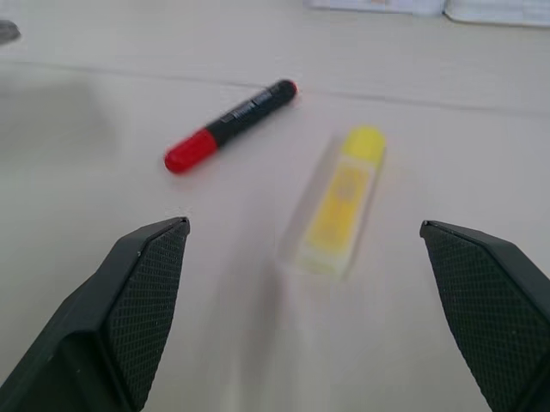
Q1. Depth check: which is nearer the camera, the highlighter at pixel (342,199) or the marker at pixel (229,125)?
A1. I'd say the highlighter.

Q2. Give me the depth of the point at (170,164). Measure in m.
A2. Roughly 0.197 m.

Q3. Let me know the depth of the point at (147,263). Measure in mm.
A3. Approximately 71 mm.

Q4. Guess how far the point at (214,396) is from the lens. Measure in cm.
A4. Approximately 11.4 cm.

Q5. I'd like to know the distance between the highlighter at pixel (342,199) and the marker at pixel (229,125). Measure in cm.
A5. 8.9 cm

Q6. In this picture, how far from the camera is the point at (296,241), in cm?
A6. Close to 16.3 cm.

